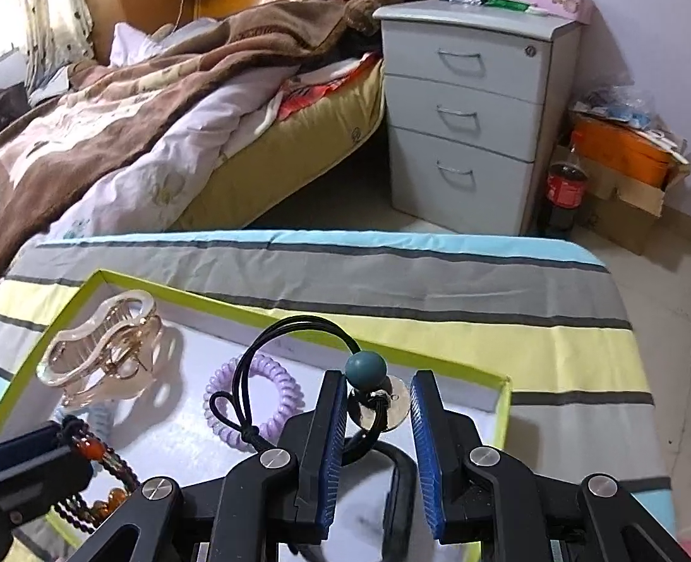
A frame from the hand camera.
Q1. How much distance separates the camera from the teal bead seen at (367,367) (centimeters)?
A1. ~11.6 cm

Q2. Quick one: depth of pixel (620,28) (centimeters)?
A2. ~70.3 cm

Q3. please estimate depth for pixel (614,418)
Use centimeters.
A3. ~15.9 cm

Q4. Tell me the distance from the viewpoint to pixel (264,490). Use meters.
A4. ~0.068 m

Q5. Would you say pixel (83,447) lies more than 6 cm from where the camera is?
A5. yep

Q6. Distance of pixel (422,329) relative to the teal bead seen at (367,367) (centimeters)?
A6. ~10.9 cm

